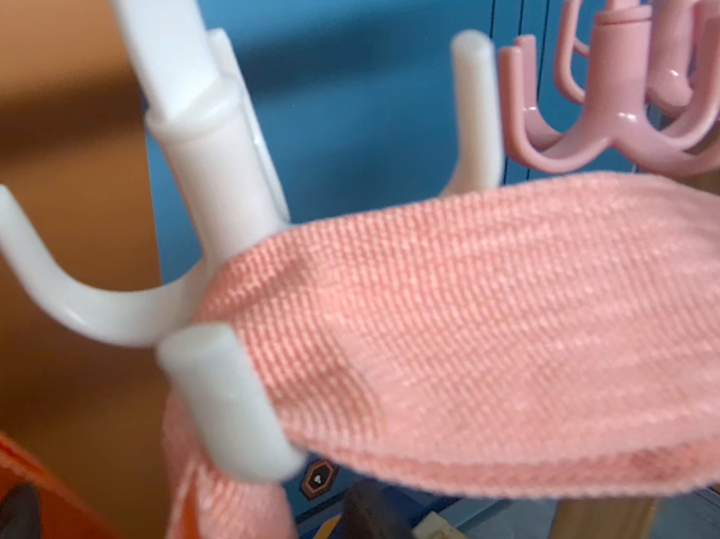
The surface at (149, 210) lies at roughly 330 millimetres from the camera.
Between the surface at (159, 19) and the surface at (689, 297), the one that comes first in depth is the surface at (159, 19).
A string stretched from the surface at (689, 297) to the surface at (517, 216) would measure 25 millimetres.
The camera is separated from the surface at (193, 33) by 71 millimetres.
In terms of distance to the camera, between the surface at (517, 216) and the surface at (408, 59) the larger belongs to the surface at (408, 59).
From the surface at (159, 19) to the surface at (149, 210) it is 285 millimetres.
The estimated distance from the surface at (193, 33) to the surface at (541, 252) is 58 millimetres.
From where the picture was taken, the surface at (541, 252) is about 90 millimetres away.
